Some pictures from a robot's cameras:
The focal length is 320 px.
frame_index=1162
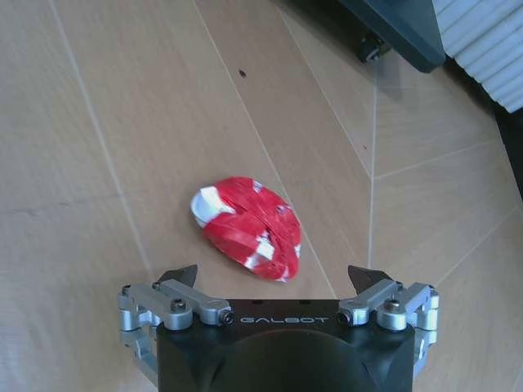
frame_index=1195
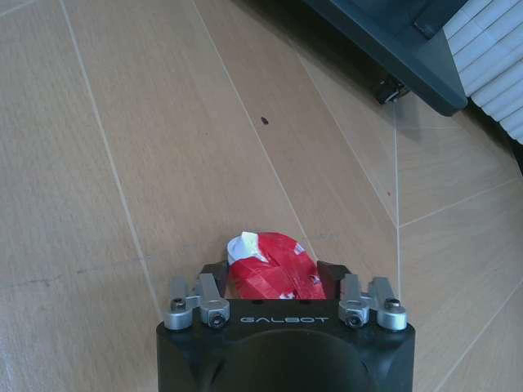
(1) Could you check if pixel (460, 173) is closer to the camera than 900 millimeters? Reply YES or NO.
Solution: YES
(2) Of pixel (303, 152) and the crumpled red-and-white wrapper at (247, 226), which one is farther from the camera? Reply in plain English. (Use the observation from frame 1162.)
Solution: Looking at the crumpled red-and-white wrapper at (247, 226) and pixel (303, 152), the one further back is pixel (303, 152).
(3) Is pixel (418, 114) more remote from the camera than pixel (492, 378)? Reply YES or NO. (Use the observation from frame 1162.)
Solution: YES
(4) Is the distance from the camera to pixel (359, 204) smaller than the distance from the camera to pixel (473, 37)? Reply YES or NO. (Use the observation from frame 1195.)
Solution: YES
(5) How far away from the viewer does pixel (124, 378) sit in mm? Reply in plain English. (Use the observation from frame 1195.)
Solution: Pixel (124, 378) sits 171 millimeters from the camera.
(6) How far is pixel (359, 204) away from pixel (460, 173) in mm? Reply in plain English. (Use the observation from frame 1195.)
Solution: Measured in 3D, the distance from pixel (359, 204) to pixel (460, 173) is 308 millimeters.
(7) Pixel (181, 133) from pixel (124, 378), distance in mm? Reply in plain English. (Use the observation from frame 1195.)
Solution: The 3D distance between pixel (181, 133) and pixel (124, 378) comes to 178 millimeters.
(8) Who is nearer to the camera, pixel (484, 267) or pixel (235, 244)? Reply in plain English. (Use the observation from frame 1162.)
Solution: Between pixel (484, 267) and pixel (235, 244), the one that comes first in depth is pixel (235, 244).
